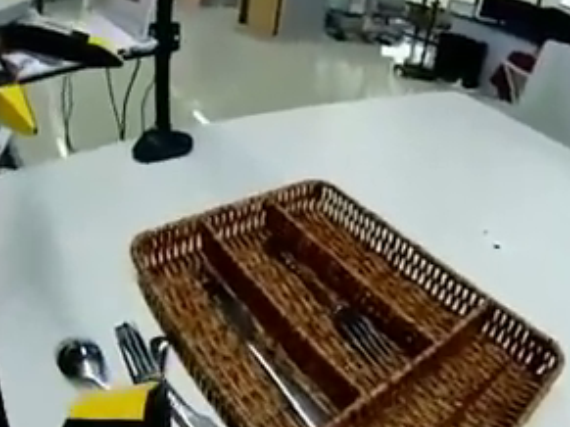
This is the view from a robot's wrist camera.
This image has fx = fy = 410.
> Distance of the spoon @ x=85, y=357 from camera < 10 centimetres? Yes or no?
no
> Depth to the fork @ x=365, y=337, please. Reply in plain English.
Maybe 36 centimetres.
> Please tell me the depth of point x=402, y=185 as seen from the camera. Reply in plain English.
Roughly 62 centimetres.
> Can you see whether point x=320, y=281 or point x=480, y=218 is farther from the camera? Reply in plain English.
Point x=480, y=218, by depth.
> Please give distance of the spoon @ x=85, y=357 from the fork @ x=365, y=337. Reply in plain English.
approx 26 centimetres
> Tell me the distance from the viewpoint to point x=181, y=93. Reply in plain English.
Around 314 centimetres.
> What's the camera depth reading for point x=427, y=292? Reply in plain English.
I'd estimate 42 centimetres.
